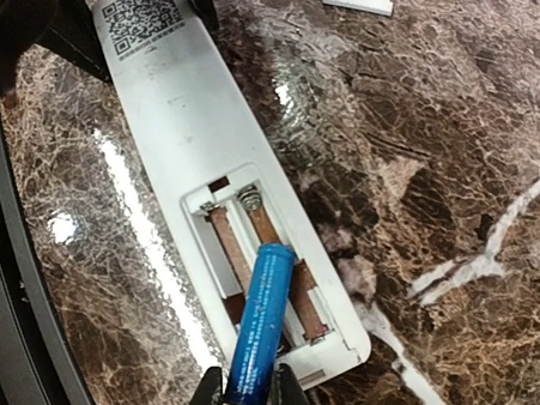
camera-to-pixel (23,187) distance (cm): 14
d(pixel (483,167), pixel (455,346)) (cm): 6
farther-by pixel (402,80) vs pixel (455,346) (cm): 2
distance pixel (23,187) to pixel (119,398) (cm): 9
